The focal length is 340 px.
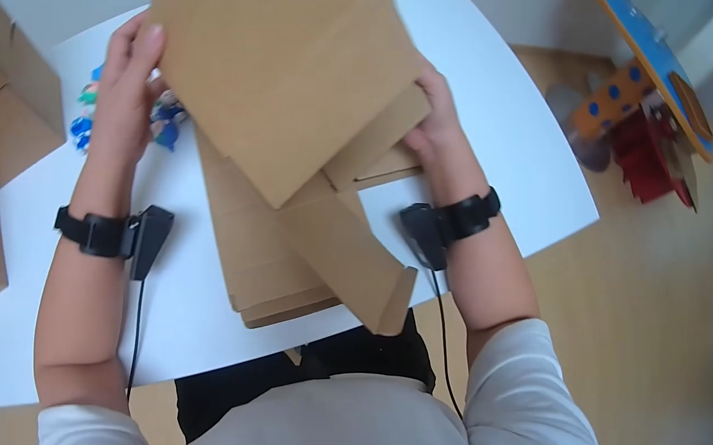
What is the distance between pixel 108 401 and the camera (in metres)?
0.229

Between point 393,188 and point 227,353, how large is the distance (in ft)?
0.854

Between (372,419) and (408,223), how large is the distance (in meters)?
0.192

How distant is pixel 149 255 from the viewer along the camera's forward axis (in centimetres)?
26.8

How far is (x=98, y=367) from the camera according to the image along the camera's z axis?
23.9cm

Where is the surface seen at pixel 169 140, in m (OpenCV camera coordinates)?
(-0.215, -0.102, 0.349)

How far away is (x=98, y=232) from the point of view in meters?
0.220

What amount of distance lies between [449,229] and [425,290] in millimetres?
76

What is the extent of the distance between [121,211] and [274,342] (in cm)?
20.4

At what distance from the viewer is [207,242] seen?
342mm

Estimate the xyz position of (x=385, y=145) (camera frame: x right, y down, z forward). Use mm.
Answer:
(29, -72, 316)

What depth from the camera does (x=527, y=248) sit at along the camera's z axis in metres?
0.430

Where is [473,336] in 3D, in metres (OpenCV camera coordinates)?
(0.144, 0.130, 0.373)

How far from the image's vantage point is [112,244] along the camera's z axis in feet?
0.767

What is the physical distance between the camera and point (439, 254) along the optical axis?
34.8 centimetres

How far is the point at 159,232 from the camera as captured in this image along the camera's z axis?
10.57 inches
